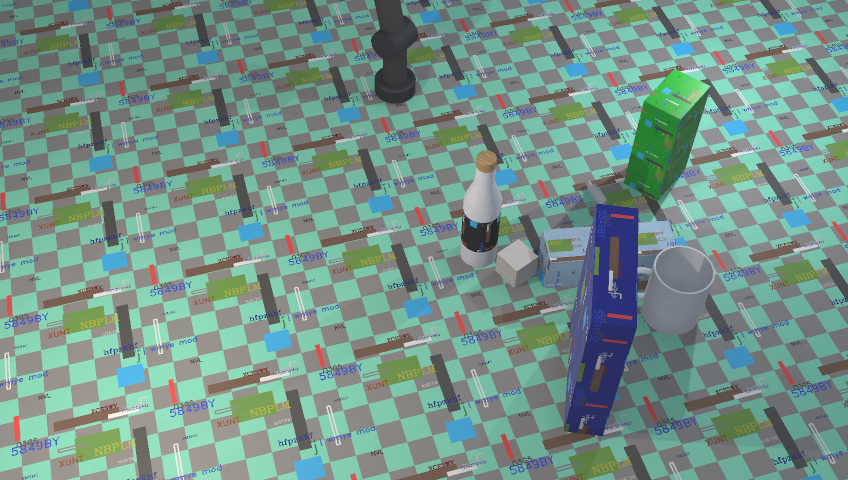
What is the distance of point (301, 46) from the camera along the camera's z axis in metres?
2.037

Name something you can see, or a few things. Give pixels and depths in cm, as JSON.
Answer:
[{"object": "cube", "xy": [516, 263], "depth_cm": 165.4}, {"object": "plug", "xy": [595, 193], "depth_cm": 178.9}]

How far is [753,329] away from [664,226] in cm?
21.3

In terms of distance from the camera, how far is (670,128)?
1.670m

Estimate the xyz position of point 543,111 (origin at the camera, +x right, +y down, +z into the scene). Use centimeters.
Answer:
(22.2, -23.9, 193.4)

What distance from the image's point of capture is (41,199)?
1.783 m

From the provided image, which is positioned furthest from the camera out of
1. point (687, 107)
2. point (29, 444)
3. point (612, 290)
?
point (687, 107)

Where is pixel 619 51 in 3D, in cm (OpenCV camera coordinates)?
(38.4, -37.0, 204.1)

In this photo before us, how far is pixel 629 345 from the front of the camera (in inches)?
52.20

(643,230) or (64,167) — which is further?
(64,167)

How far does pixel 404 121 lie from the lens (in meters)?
1.913

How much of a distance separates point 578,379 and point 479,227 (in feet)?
1.071

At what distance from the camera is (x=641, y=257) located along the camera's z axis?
5.389ft

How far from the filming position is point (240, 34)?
6.746 feet

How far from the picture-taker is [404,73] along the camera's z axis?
191.0 centimetres

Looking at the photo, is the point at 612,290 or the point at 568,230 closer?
the point at 612,290

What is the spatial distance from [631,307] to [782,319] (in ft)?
1.507

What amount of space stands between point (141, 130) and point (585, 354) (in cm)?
96.4
